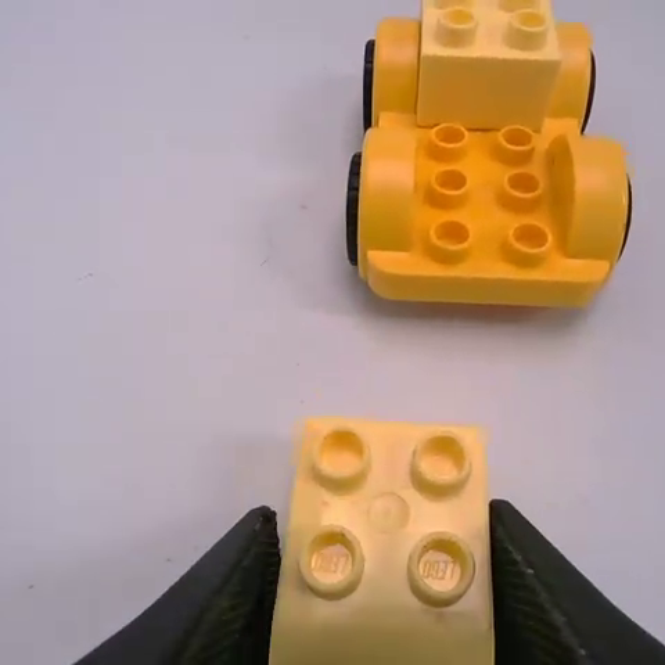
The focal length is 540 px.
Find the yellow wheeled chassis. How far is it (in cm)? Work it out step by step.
Location: (484, 284)
Endpoints: (362, 146), (624, 157)
Apparent size = √((624 − 362)² + (157 − 146)²) = 262 px
Actual size ≈ 5.6 cm
Distance from the camera = focal length × actual size ÷ apparent size = 540 × 5.6 ÷ 262 = 11.5 cm
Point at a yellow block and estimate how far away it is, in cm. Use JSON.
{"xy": [389, 513], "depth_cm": 8.5}
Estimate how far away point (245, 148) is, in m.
0.163
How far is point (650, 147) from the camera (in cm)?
16.2
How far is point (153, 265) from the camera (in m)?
0.139
